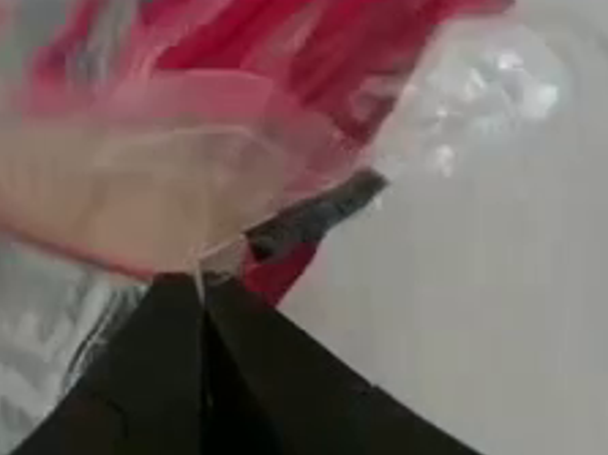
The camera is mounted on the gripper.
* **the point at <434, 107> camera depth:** 23 cm.
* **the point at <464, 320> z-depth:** 21 cm.
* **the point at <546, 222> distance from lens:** 22 cm.
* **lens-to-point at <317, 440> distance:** 7 cm.
